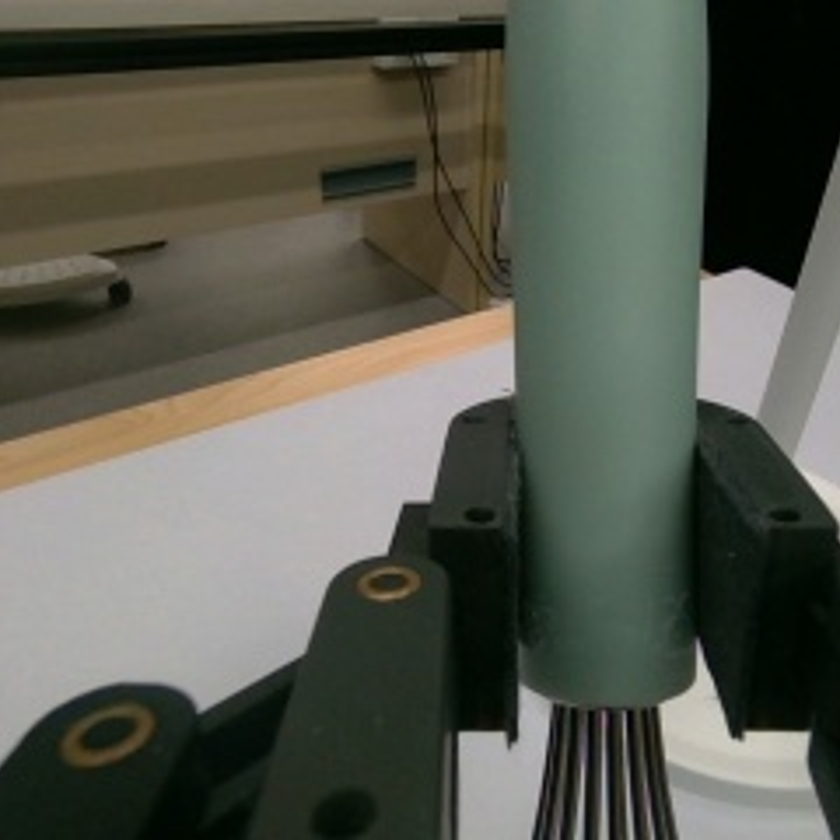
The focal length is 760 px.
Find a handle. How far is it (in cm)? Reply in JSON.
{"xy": [607, 316], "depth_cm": 8.9}
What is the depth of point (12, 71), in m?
0.91
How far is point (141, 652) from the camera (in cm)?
31.1
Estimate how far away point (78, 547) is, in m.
0.36
